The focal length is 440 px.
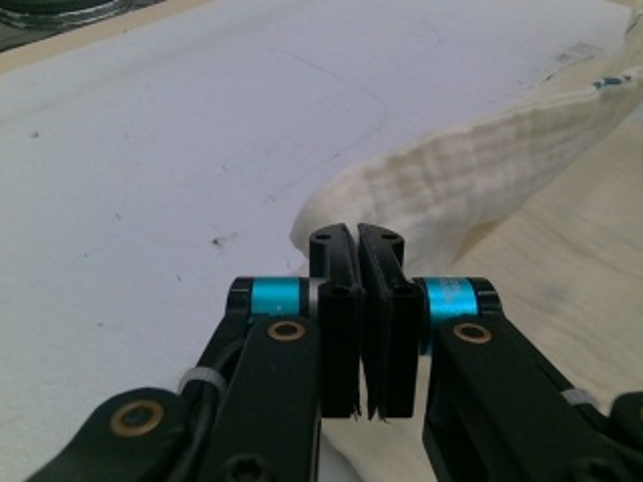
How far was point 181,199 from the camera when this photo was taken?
240mm

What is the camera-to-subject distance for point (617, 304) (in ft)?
0.69

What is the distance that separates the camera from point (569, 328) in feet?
0.65

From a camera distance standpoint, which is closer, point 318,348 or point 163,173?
point 318,348

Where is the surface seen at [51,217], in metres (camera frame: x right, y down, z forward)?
(-0.144, -0.012, 0.225)

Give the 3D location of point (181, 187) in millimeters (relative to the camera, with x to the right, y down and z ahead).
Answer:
(-80, -30, 246)

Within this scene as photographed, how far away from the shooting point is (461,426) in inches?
2.68

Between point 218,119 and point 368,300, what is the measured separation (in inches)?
9.40

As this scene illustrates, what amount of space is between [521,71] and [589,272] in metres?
0.21

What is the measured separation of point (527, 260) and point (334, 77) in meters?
0.20

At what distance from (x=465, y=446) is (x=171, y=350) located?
14.1 centimetres

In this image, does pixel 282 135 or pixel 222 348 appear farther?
pixel 282 135

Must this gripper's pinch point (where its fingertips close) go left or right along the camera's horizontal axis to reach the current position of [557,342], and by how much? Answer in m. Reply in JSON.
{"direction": "right", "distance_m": 0.096}

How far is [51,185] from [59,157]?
1.01 inches

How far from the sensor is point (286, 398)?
2.21 inches

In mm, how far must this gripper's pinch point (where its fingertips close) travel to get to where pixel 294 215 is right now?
127

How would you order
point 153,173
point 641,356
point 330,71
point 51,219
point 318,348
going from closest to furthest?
point 318,348, point 641,356, point 51,219, point 153,173, point 330,71

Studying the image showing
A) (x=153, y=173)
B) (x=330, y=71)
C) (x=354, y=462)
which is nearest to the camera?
(x=354, y=462)

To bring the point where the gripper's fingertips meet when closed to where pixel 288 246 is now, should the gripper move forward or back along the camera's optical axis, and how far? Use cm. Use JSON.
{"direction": "forward", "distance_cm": 10.9}

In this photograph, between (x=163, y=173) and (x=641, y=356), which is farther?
(x=163, y=173)

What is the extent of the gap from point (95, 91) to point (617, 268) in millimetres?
349

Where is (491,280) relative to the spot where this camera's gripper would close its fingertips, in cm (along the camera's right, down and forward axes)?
(7.6, 1.3, 10.2)

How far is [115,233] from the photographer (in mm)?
220

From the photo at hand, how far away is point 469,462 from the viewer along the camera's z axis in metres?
0.07

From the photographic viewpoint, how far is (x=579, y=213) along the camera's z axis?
253 mm

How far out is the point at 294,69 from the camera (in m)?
0.34

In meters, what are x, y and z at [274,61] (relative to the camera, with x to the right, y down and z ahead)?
(-0.039, -0.147, 0.352)
